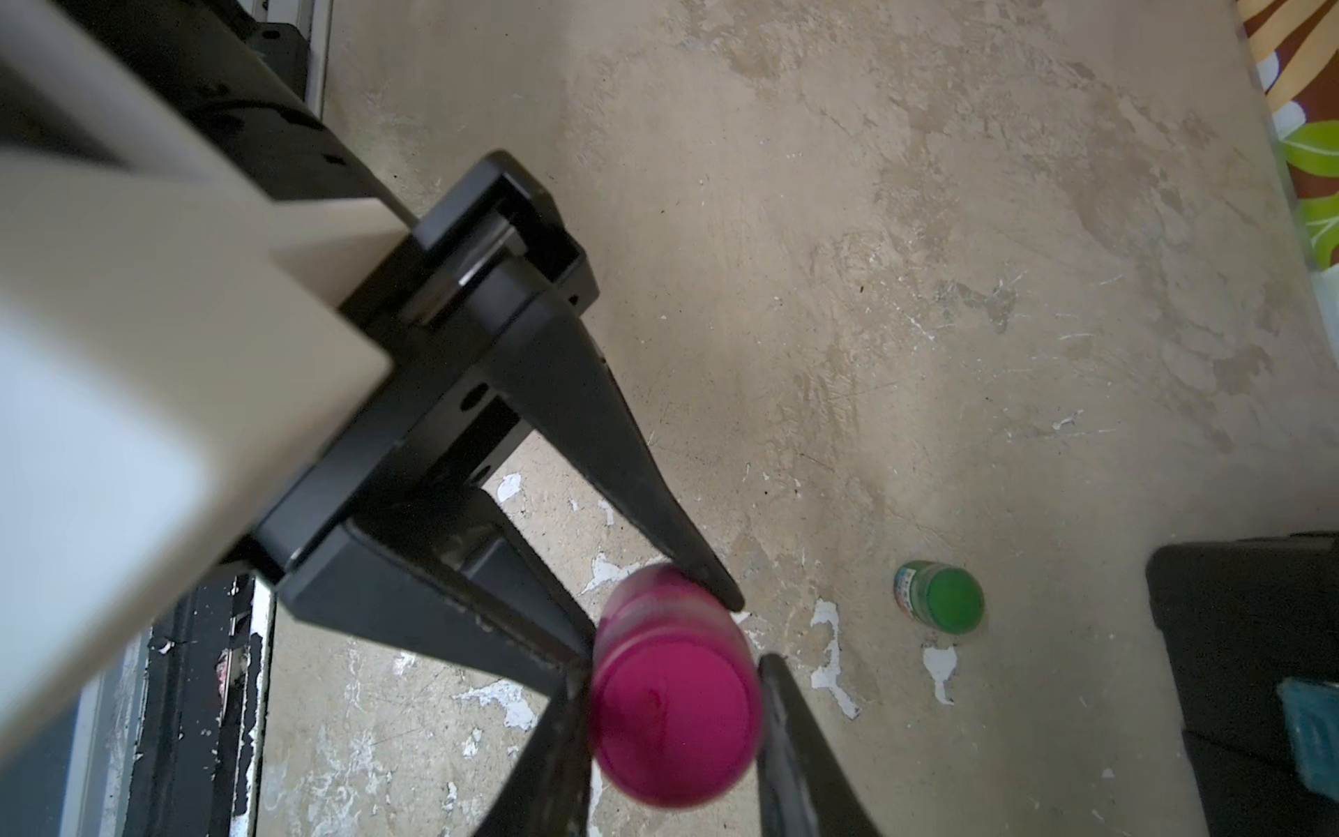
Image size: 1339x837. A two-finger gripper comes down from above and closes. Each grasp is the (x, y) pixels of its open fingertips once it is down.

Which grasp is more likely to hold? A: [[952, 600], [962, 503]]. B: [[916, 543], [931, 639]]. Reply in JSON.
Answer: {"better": "B", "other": "finger_hits_object"}

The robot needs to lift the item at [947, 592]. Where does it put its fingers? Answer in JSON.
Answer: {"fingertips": [[916, 643], [928, 543]]}

